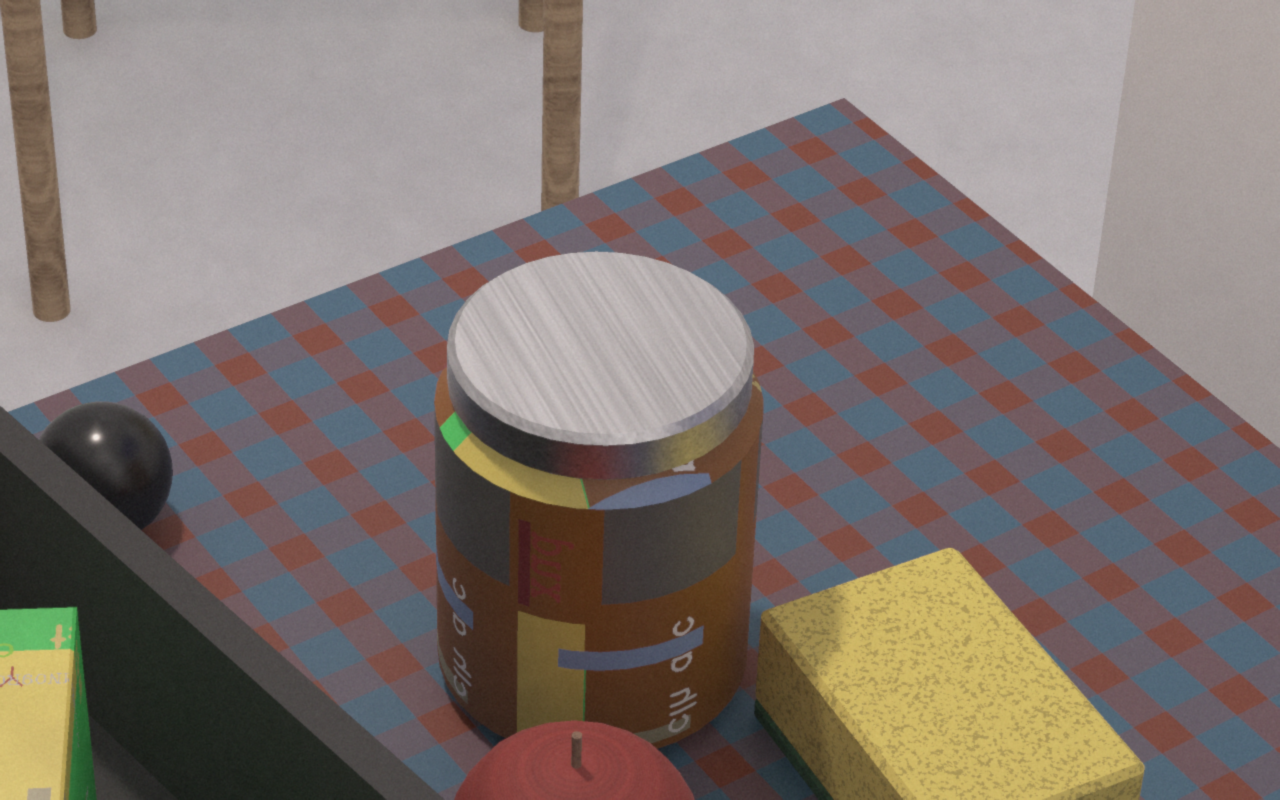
In terms of distance from the camera, does the ball near (115,456) exceed the spot at (317,769)?
a) No b) Yes
Answer: b
In terms of distance from the camera, does the jar near (596,497) exceed the spot at (701,263)?
a) Yes b) No
Answer: b
In terms of distance from the camera, does the spot at (766,459) exceed the spot at (1140,306)?
a) Yes b) No
Answer: b
In terms of distance from the camera, does the spot at (240,718) exceed the spot at (1224,187)?
a) Yes b) No
Answer: b
what's the real distance the jar near (596,497) to the spot at (240,718)
a) 19 cm b) 10 cm
Answer: b
I'd like the distance from the camera to the spot at (725,538).
a) 292 cm b) 47 cm c) 87 cm d) 160 cm
Answer: c
